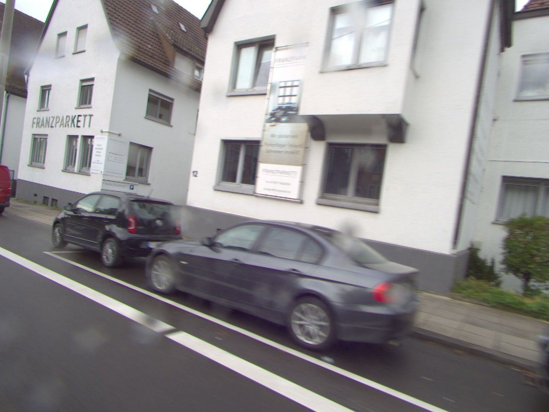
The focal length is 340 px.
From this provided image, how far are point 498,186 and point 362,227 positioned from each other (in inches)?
232

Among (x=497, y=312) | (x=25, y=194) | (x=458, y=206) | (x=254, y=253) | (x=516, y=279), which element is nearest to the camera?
(x=254, y=253)

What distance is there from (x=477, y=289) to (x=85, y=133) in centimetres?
1781

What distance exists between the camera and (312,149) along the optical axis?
9.64 m

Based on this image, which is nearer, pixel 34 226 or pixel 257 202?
pixel 257 202

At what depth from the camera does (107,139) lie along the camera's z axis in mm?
15955

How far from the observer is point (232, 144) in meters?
11.6

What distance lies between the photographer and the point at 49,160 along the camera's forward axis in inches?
766

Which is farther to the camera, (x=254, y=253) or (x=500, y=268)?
(x=500, y=268)

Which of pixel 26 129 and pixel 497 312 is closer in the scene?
pixel 497 312

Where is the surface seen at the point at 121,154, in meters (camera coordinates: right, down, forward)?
(-7.30, -2.36, 16.57)

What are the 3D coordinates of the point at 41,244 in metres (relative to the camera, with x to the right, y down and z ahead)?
(-5.67, 0.91, 8.42)

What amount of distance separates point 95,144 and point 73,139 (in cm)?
312

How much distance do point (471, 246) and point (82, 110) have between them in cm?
1837

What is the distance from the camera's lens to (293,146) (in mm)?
9883

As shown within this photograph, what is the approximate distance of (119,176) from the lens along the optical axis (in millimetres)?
16589

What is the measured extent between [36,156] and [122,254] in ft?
63.0

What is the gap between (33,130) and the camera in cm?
2100

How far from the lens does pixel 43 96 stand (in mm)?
20887

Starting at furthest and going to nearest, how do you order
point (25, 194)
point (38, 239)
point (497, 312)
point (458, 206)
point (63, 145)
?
point (25, 194)
point (63, 145)
point (38, 239)
point (458, 206)
point (497, 312)

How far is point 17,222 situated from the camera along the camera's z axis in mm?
12232

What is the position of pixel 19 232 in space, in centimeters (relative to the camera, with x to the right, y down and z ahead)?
(-738, 75, 1006)

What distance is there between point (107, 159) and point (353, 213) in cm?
1242
